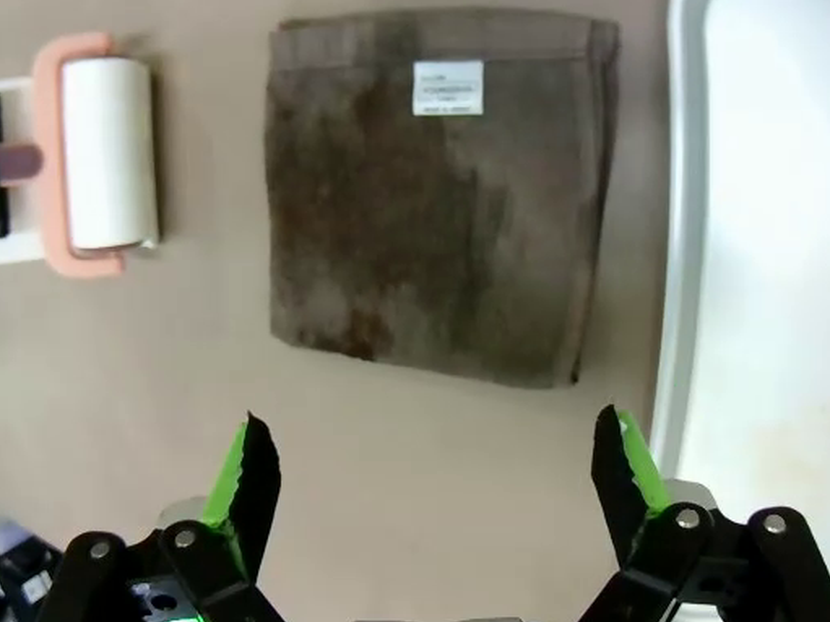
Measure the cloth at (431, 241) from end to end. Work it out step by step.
True size ≈ 16.5 cm
Edge pixels: (423, 369), (447, 8)
Size in pixels = √((447 − 423)² + (369 − 8)²) = 362 px
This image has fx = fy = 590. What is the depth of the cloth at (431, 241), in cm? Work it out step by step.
Depth = focal length × true size ÷ size in pixels = 590 × 16.5 ÷ 362 = 26.9 cm
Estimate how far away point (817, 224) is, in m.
0.209
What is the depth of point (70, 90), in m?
0.276
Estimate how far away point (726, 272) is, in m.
0.227
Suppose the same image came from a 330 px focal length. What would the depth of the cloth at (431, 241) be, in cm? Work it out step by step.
Depth = focal length × true size ÷ size in pixels = 330 × 16.5 ÷ 362 = 15.0 cm
